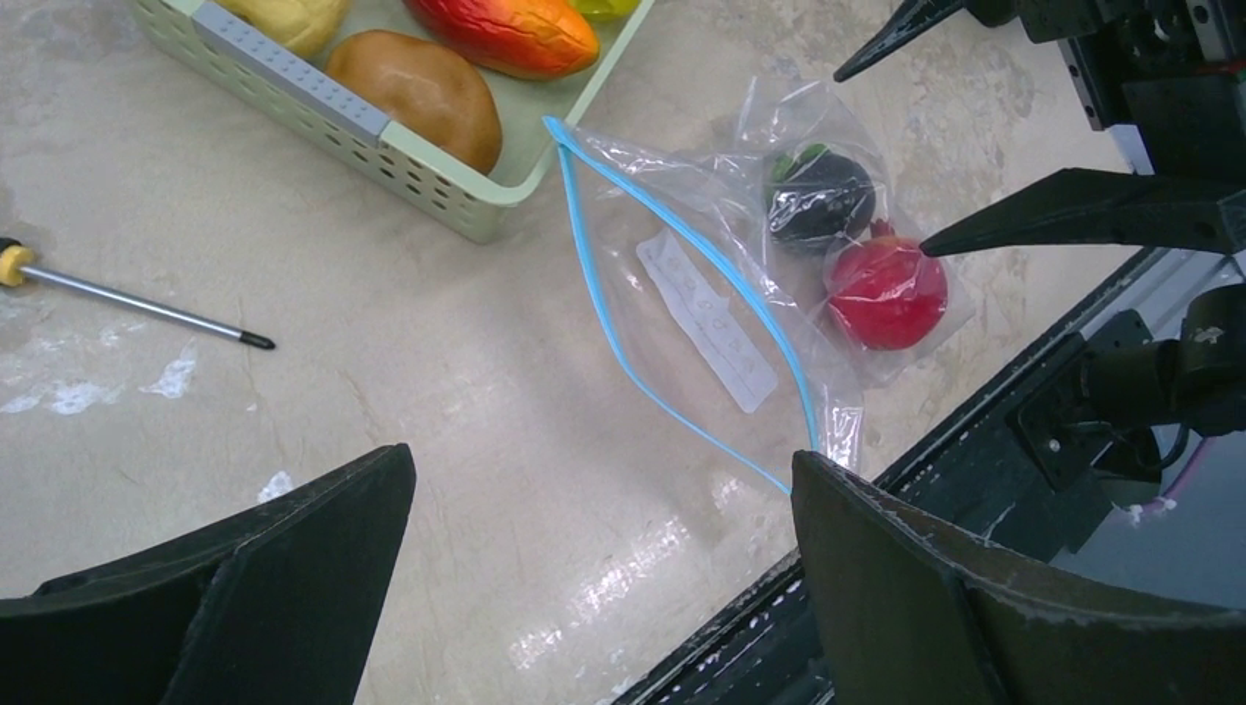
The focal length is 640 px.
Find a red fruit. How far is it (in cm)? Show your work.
Location: (885, 279)
Edges: (844, 249), (927, 332)
Size in pixels = √((927 − 844)² + (332 − 249)²) = 117 px
True size ≈ 7.3 cm
Depth = focal length × true size / size in pixels = 640 × 7.3 / 117 = 39.9 cm
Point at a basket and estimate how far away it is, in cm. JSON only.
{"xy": [282, 72], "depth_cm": 25.0}
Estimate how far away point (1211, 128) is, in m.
0.217
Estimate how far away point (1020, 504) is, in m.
0.459
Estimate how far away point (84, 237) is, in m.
0.284
